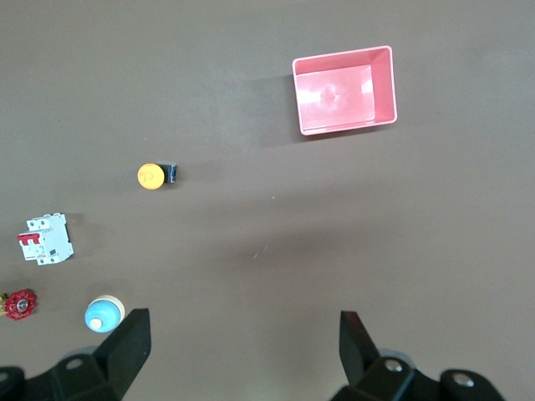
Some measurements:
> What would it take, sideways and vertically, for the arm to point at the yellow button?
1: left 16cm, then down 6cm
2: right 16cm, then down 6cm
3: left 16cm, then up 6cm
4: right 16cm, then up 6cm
3
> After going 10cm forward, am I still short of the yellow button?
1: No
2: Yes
2
